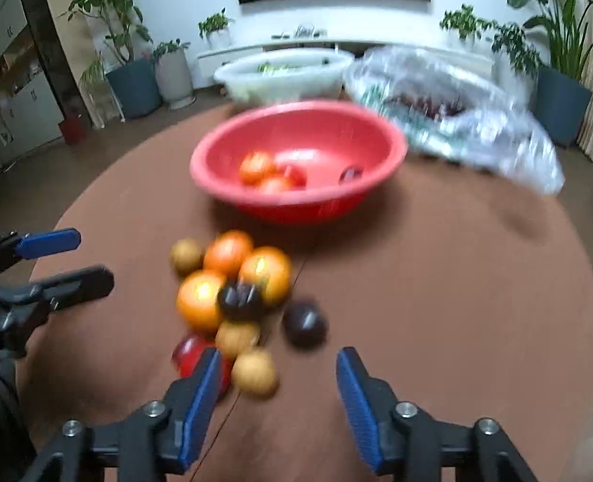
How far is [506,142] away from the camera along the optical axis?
254 mm

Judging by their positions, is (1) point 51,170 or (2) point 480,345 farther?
(1) point 51,170

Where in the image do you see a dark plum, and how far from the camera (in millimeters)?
(305, 323), 165 millimeters

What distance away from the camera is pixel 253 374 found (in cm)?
14.5

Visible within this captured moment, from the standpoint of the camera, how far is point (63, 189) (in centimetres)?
157.8

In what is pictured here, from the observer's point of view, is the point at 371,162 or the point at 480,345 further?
the point at 371,162

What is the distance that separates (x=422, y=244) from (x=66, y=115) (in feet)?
12.056

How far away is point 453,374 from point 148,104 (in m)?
2.746

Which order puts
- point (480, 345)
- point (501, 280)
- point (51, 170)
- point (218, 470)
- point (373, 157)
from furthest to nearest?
point (51, 170) > point (373, 157) > point (501, 280) > point (480, 345) > point (218, 470)

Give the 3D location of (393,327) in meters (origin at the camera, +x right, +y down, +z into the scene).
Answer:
(0.066, 0.056, 0.181)

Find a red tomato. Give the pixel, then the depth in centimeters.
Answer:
(190, 351), 16.1 centimeters

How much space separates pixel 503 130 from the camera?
0.847 ft

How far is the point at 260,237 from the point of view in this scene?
9.95 inches

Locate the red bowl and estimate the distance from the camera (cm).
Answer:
(290, 209), 20.9 cm

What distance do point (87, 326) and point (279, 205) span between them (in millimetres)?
198

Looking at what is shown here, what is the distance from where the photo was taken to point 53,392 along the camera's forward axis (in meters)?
0.155

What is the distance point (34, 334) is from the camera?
19.7cm

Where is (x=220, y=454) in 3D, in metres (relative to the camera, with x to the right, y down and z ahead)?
(-0.043, 0.122, 0.130)

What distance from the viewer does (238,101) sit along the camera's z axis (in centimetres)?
43.1

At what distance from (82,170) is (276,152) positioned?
84.54 inches
